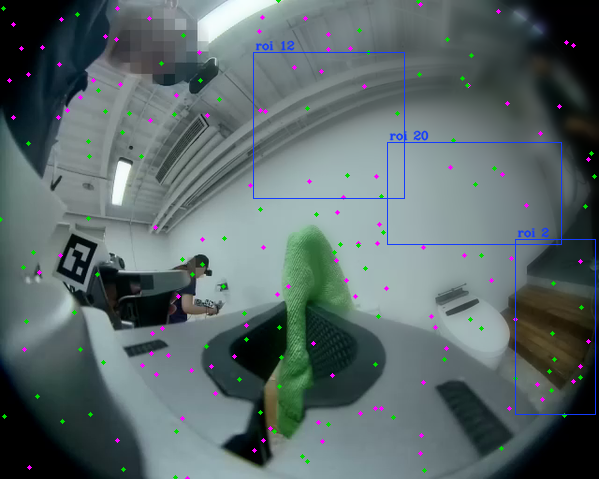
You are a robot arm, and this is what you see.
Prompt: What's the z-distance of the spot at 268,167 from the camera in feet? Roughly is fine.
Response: 6 ft.

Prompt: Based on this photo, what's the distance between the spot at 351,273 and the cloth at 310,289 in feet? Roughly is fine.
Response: 4 ft.

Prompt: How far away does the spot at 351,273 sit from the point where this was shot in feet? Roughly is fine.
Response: 4 ft.

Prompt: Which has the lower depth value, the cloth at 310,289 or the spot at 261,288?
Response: The cloth at 310,289.

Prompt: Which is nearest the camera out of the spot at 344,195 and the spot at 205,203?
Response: The spot at 344,195.

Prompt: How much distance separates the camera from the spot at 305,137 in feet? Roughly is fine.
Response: 5 ft.

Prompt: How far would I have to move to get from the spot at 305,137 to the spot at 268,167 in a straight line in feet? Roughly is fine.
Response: 2 ft.

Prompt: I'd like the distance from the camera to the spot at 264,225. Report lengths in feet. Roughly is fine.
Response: 5 ft.

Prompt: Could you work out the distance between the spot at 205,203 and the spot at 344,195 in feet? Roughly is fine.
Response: 8 ft.

